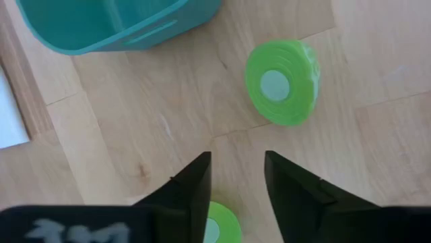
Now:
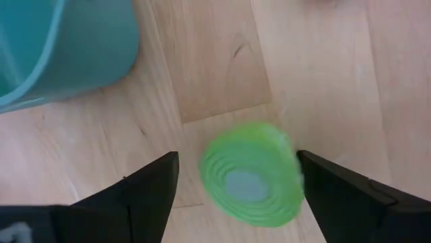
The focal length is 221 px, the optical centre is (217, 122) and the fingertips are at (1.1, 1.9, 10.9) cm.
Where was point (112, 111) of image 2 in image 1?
[198, 51]
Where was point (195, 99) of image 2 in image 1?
[268, 32]
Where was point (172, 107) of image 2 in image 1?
[249, 41]
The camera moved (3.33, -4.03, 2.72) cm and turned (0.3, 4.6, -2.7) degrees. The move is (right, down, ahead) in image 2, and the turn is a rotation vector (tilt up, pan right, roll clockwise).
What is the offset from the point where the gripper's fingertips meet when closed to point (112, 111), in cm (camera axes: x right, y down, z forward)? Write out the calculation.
Match in image 1: (198, 51)
Lens distortion: small
Corrected for the turn = (198, 51) rotated by (-0.3, -4.6, 2.7) degrees = (183, 50)
Parallax in x = 183 - 112 = 71 px
Pixels from centre = 183 - 217 = -34 px
Depth = (focal length * move right - pixels from centre * move ahead) / parallax = (221 * 3.33 - (-34) * 2.72) / 71 = (735.93 - (-92.48)) / 71 = 828.41 / 71 = 11.7 cm
Right of the camera = (x - centre x) * depth / focal length = (112 - 217) * 11.7 / 221 = -5.6 cm
Down from the camera = (y - centre y) * depth / focal length = (111 - 122) * 11.7 / 221 = -0.6 cm
Offset = (right, down, depth) - fingertips = (-5.6, -0.6, 11.7) - (1.1, 1.9, 10.9) = (-6.7, -2.5, 0.8) cm
Between the fingers? no
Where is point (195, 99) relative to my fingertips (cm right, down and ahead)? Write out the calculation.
Match in image 1: (268, 32)
Lens distortion: small
Corrected for the turn = (268, 32) rotated by (-0.3, -4.6, 2.7) degrees = (254, 37)
Parallax in y = 37 - 99 = -62 px
Pixels from centre = 37 - 122 = -85 px
Depth = (focal length * move down - pixels from centre * move ahead) / parallax = (221 * (-4.03) - (-85) * 2.72) / (-62) = (-890.63 - (-231.2)) / (-62) = -659.43 / (-62) = 10.6 cm
Right of the camera = (x - centre x) * depth / focal length = (195 - 217) * 10.6 / 221 = -1.1 cm
Down from the camera = (y - centre y) * depth / focal length = (99 - 122) * 10.6 / 221 = -1.1 cm
Offset = (right, down, depth) - fingertips = (-1.1, -1.1, 10.6) - (1.1, 1.9, 10.9) = (-2.2, -3.0, -0.3) cm
Between the fingers? no
